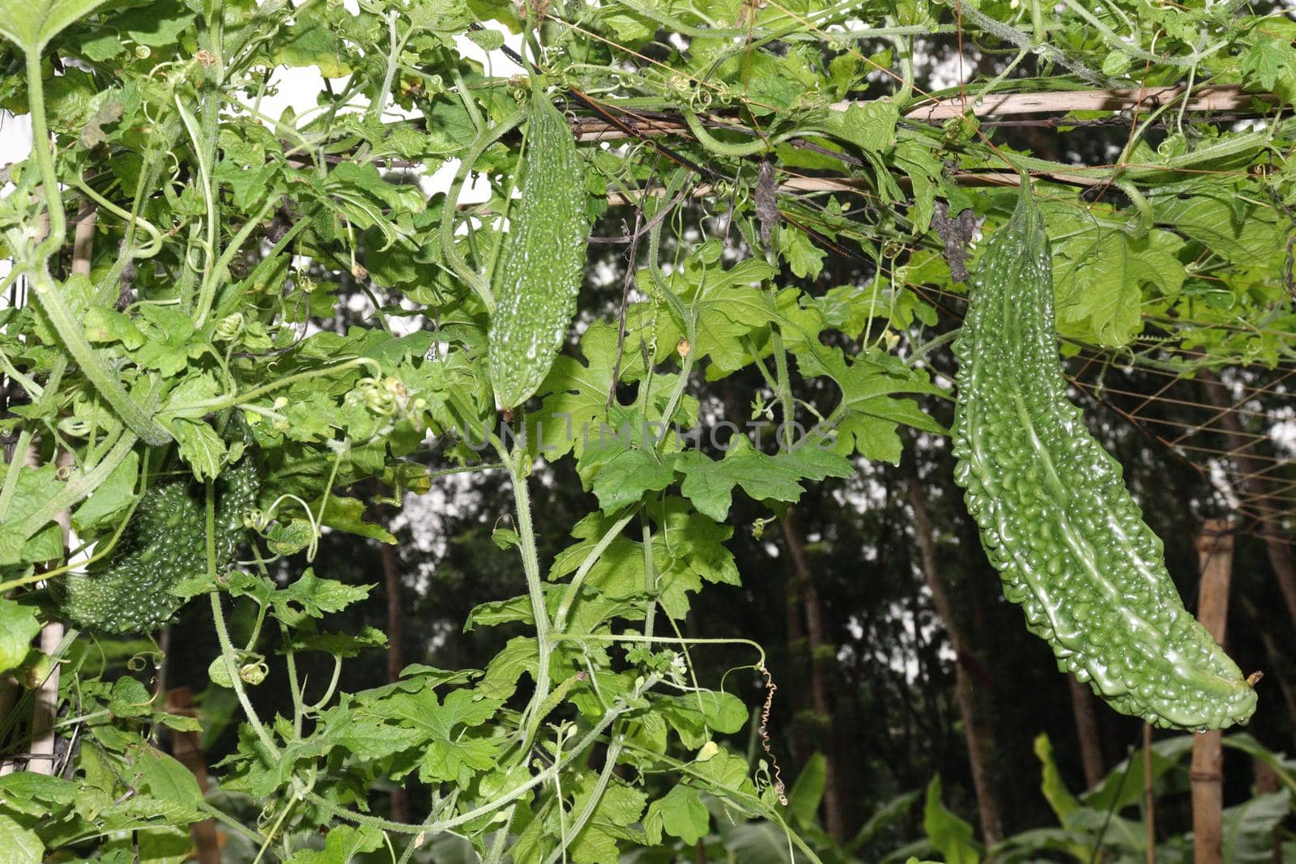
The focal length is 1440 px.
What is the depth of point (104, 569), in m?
0.618
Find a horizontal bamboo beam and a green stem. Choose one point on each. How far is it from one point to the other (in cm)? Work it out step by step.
Horizontal bamboo beam: pixel (995, 105), depth ≈ 69.3 cm
Green stem: pixel (494, 802), depth ≈ 64.7 cm
Difference across the image ≈ 39.9 cm
Depth difference = 69.3 − 64.7 = 4.6 cm
Straight-line distance = √(difference across the image² + depth difference²) = √(39.9² + 4.6²) = 40.2 cm
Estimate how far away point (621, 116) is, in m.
0.705
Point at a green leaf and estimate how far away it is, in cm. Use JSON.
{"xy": [298, 595], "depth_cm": 64.4}
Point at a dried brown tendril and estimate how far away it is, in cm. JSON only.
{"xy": [766, 734], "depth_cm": 74.6}
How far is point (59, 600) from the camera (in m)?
0.615
